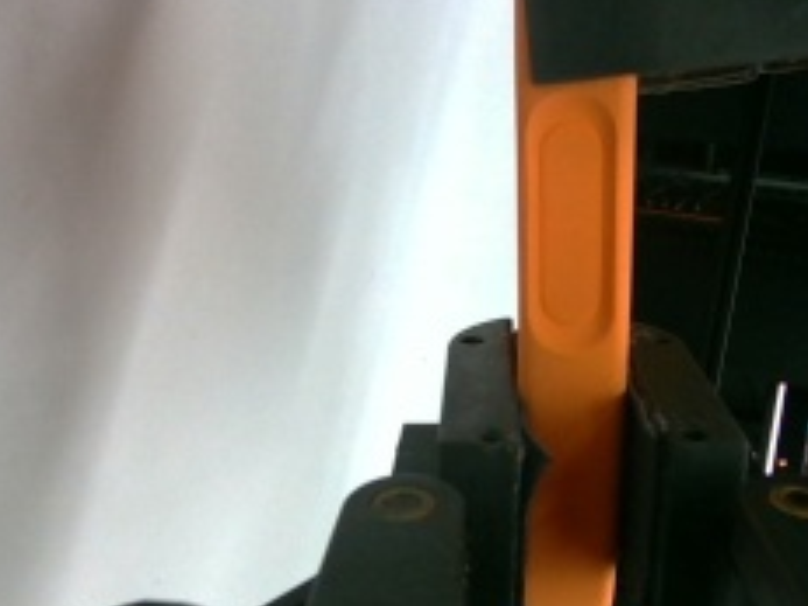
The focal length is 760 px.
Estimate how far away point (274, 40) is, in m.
0.175
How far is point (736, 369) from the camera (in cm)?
189.8
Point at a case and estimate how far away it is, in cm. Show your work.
Location: (571, 355)
Opposite edges: (519, 309), (631, 311)
Size in pixels = √((631 - 519)² + (311 - 309)²) = 112 px
Real size ≈ 1.3 cm
Depth = focal length · real size / size in pixels = 760 · 1.3 / 112 = 8.8 cm
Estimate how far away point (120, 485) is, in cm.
15.1
